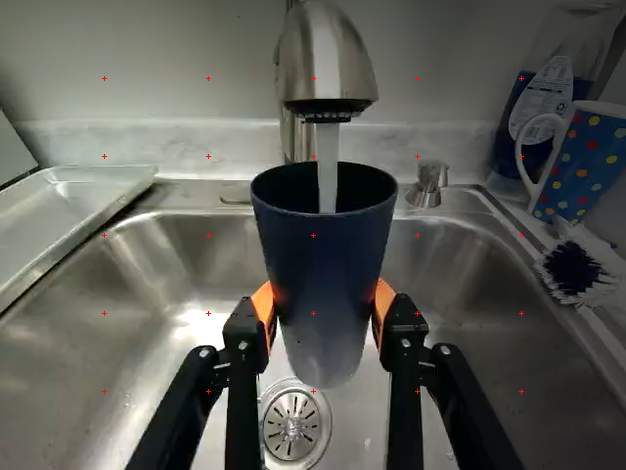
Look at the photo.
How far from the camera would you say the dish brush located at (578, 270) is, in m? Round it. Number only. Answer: 0.21
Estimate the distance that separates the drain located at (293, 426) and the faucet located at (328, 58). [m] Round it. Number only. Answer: 0.41
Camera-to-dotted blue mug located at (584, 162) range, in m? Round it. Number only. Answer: 0.26
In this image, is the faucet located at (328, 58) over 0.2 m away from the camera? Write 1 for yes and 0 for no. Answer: 0
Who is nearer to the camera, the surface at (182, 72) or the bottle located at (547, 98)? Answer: bottle located at (547, 98)
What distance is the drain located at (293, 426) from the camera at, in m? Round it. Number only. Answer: 0.33
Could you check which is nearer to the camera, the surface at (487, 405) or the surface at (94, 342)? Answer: surface at (487, 405)
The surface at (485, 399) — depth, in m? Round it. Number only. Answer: 0.10
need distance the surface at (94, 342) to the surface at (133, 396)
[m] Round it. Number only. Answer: 0.10
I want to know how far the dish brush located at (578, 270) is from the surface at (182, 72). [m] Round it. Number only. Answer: 0.57
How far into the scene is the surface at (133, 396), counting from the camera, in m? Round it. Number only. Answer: 0.32
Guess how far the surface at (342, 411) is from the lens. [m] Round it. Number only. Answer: 0.34
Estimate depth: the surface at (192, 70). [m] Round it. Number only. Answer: 0.36
